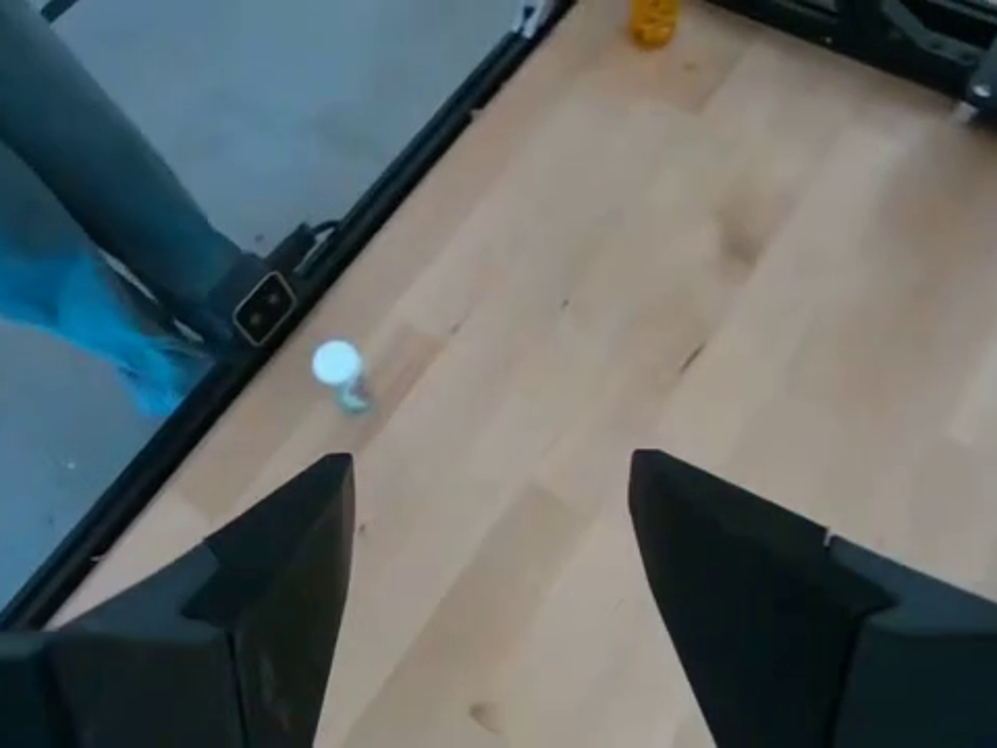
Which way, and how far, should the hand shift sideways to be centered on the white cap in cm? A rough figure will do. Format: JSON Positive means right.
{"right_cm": -7}
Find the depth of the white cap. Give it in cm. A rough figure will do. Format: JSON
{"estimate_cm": 39}
